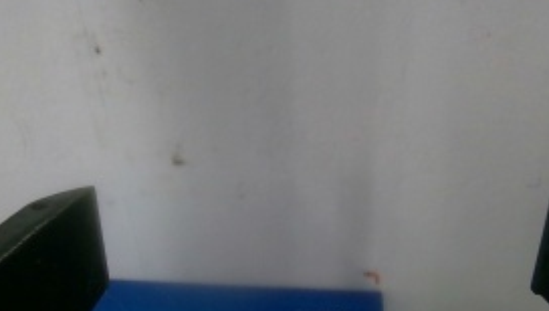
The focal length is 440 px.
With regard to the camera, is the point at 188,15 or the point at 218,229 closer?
the point at 188,15

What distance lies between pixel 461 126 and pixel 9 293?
210mm

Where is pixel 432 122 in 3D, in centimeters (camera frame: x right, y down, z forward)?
(8.0, -1.7, 22.3)

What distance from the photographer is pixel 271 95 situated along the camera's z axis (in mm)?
235

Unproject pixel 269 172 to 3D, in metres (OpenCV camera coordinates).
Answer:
(-0.003, 0.010, 0.248)

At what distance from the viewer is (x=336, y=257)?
25.7cm

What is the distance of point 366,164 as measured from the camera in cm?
23.7

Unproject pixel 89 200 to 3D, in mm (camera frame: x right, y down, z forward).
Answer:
(-38, 10, 90)

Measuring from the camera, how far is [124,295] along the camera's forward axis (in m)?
0.272

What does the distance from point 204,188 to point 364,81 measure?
0.110m

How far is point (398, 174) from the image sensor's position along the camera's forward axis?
9.24 inches

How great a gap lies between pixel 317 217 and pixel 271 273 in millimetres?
50

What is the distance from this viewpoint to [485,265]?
0.792 feet

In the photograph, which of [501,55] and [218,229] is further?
[218,229]

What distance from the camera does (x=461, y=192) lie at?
232 mm

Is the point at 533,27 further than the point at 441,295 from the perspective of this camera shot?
No

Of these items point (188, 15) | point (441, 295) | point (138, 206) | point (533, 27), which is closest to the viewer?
point (533, 27)

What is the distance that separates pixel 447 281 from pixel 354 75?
0.130 metres

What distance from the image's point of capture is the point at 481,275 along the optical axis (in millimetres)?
244

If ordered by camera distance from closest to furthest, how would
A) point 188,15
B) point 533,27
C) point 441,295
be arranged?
point 533,27 → point 188,15 → point 441,295

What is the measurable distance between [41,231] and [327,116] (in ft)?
0.577

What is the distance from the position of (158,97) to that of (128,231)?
3.62 inches

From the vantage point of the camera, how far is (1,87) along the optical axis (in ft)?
0.867
